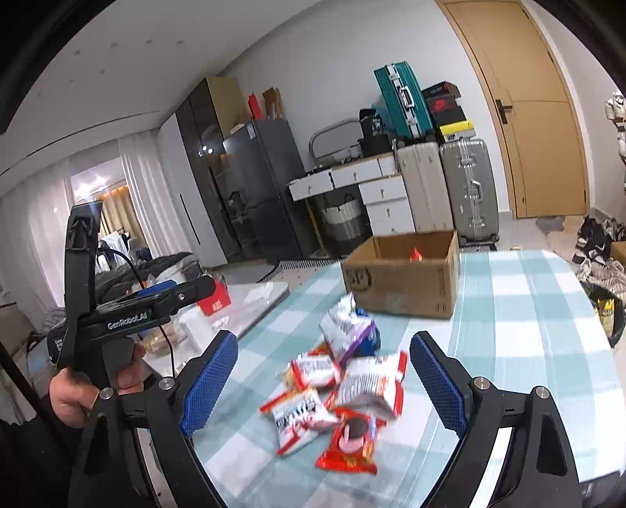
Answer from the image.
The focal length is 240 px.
> How far does the camera sit from point (159,111)?
It's roughly 2.41m from the lens.
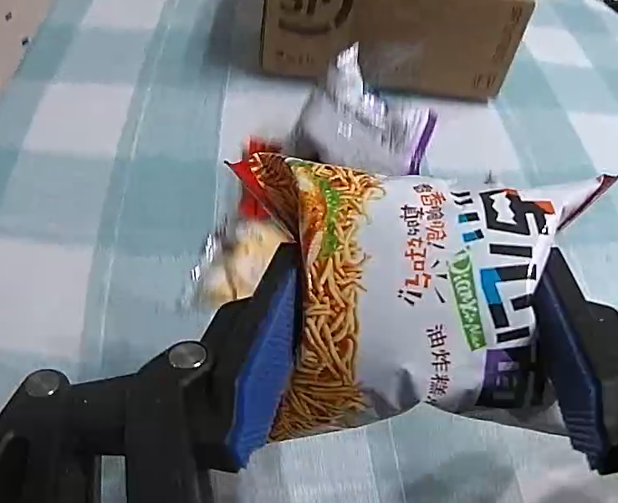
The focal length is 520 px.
> How far does the camera sit from point (176,64)?
It's roughly 0.47m from the lens.
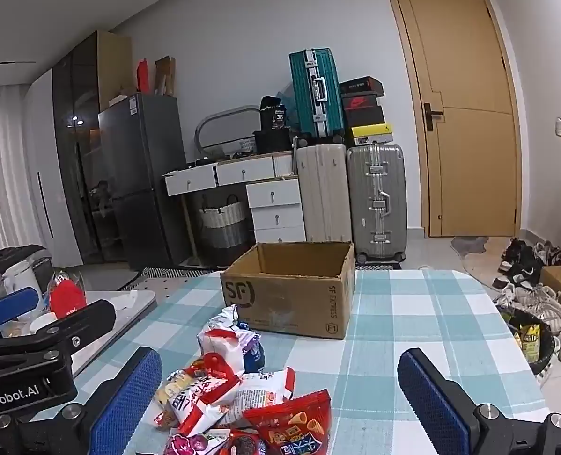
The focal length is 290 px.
> How far does the camera sit from point (263,277)?
It's roughly 0.48m from the lens.
